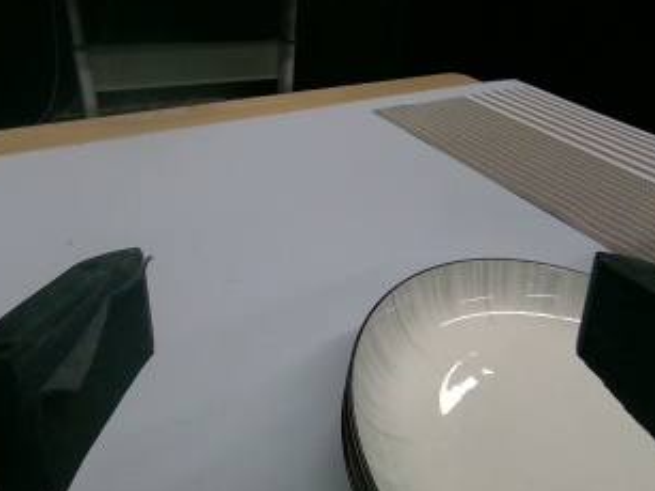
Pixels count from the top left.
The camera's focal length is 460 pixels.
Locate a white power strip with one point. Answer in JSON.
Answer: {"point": null}
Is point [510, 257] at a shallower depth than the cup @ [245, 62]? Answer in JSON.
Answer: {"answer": null}
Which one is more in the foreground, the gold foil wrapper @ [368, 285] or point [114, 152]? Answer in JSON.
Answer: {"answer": null}
